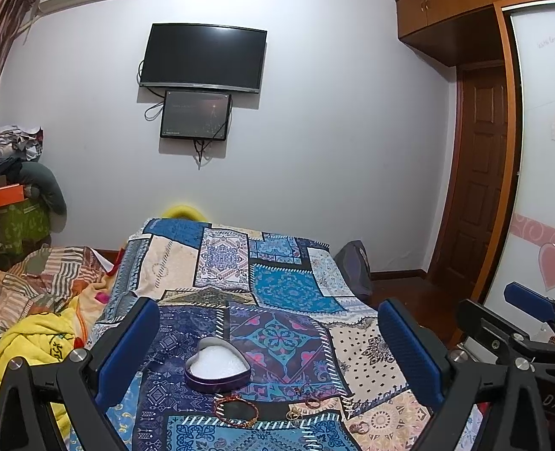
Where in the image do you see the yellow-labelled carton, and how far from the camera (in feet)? I can't tell, because I don't see any yellow-labelled carton.
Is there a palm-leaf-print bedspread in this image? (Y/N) N
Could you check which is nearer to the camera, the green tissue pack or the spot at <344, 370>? I don't see a green tissue pack.
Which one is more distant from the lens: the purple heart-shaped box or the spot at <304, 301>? the spot at <304, 301>
